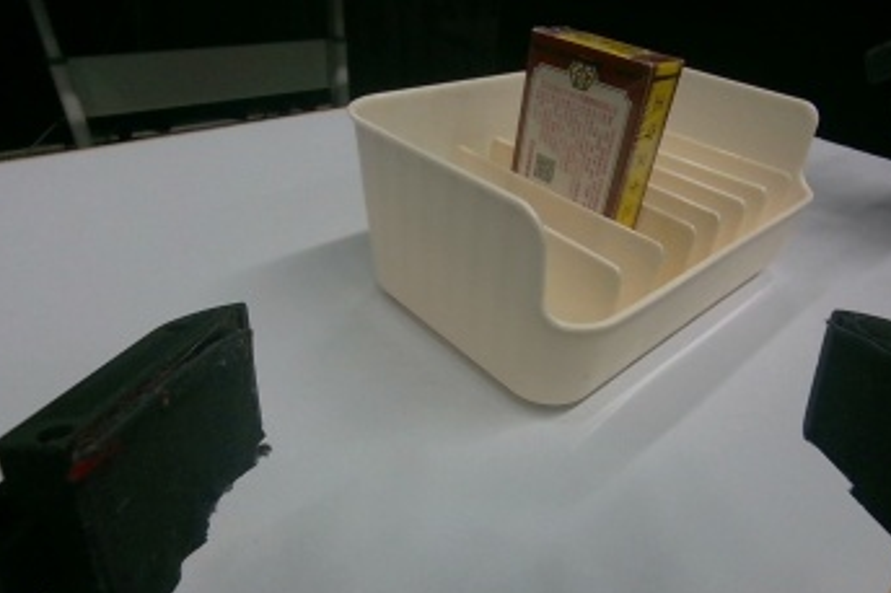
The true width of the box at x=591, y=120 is 6.5 centimetres.
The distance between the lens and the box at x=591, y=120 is 23.6 centimetres.
